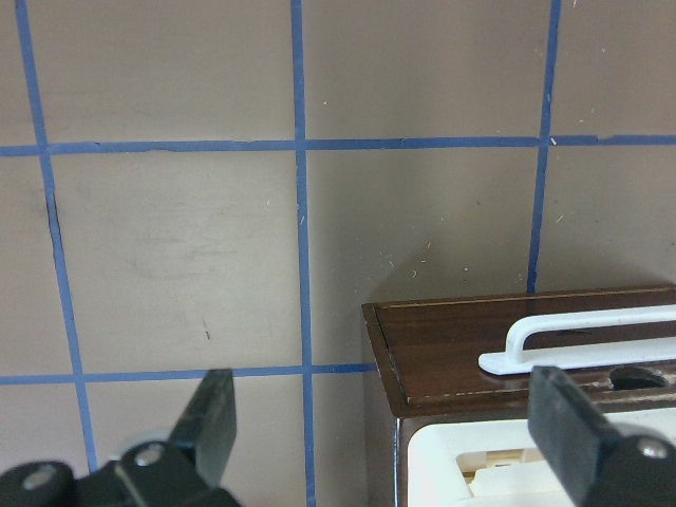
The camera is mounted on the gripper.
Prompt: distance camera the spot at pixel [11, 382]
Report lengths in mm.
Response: approx. 509 millimetres

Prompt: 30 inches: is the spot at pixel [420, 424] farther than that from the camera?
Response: no

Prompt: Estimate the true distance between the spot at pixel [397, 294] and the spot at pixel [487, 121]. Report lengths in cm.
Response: approx. 19.2 centimetres

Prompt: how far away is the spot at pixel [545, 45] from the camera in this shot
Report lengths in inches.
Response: approx. 18.3 inches

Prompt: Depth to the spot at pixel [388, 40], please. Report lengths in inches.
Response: approx. 17.9 inches

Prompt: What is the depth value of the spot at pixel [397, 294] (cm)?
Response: approx. 51.2 centimetres

